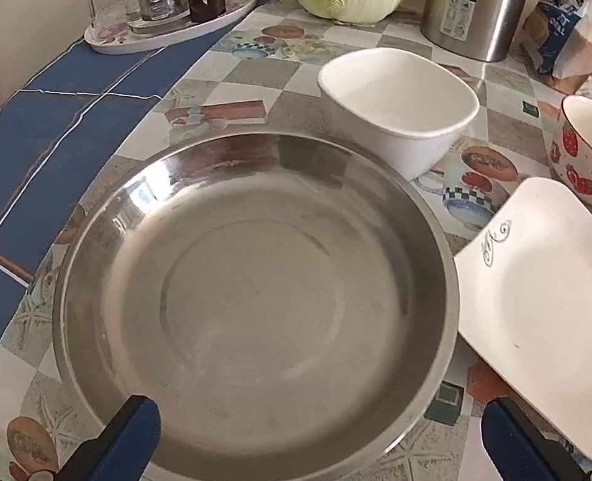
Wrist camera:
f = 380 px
Out of the surface at column 293, row 458 and the surface at column 179, row 229, the one further from the camera is the surface at column 179, row 229.
From the surface at column 66, row 370 to the surface at column 293, row 458 it is 13 centimeters.
The z-distance from the camera to the surface at column 481, row 2 is 35 centimeters.
The scene depth at the surface at column 51, row 218 is 27 centimeters.
The camera sees the surface at column 69, row 335 at a depth of 18 centimeters.
